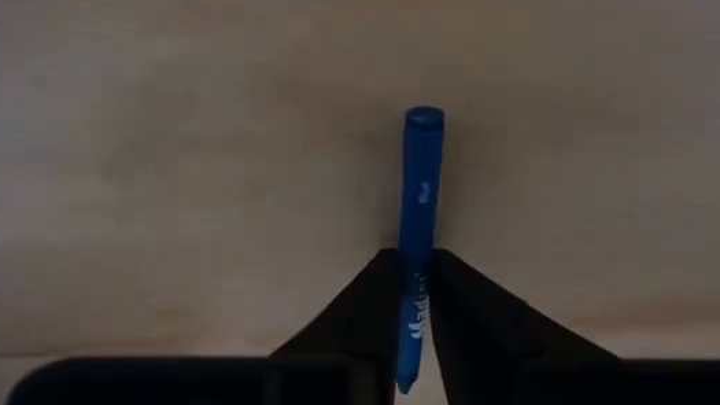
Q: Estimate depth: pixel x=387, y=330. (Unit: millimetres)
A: 69 mm
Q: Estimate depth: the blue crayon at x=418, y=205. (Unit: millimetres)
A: 95 mm
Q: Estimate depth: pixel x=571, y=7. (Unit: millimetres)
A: 79 mm
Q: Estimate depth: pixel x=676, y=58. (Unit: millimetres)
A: 84 mm
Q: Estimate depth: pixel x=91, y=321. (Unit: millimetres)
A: 141 mm
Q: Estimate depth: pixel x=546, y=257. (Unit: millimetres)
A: 116 mm
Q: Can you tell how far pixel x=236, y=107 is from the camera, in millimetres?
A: 95 mm
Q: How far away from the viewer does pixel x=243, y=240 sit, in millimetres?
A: 118 mm
